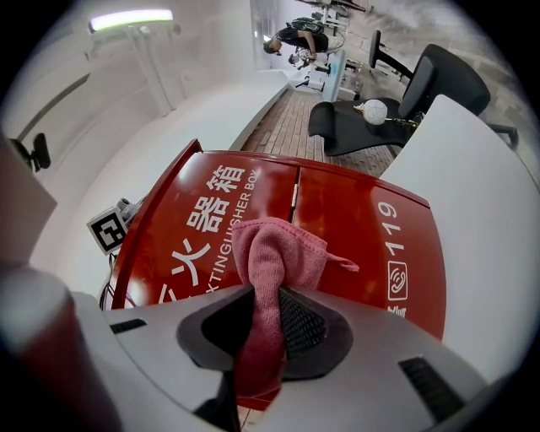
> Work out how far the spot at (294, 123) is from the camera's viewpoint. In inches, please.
Estimated at 41.7 in.
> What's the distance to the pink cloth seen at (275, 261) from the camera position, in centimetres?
Close to 10.3 cm.
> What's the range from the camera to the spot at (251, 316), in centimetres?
The spot at (251, 316) sits about 9.3 cm away.
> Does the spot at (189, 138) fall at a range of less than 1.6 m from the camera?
Yes.
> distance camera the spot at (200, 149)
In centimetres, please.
The depth is 21.5 cm.
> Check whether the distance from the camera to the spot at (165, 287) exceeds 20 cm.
No.
